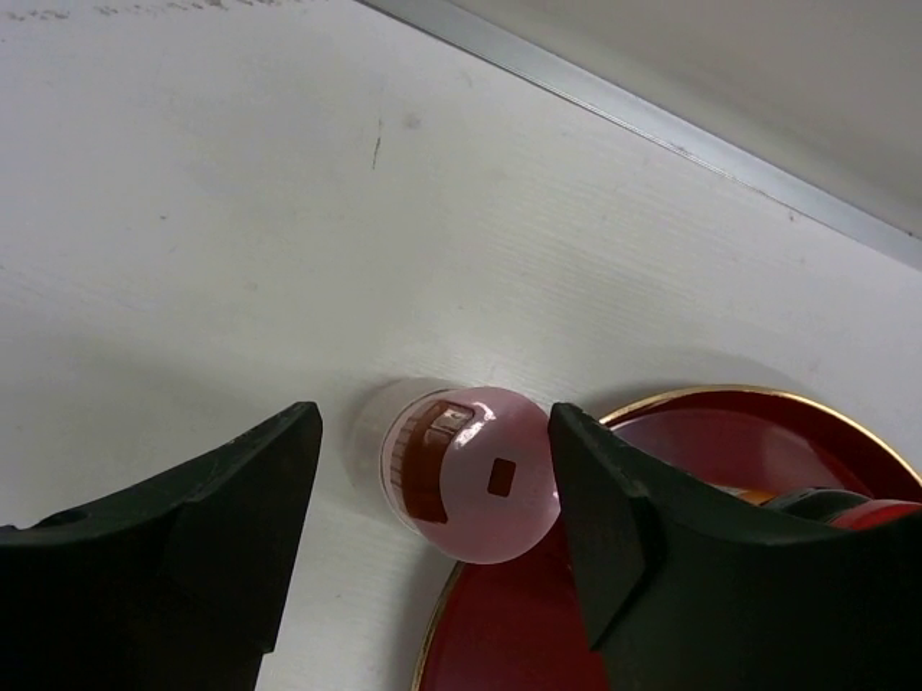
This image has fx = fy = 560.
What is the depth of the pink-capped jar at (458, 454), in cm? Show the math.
Actual size ≈ 4.4 cm
Edges: (458, 387), (458, 559)
Size in the image = 559 − 387 = 172 px
Distance = focal length × actual size / size in the image = 560 × 4.4 / 172 = 14.3 cm
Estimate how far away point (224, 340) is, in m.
0.24
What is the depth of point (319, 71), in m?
0.26
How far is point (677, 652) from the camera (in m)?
0.07
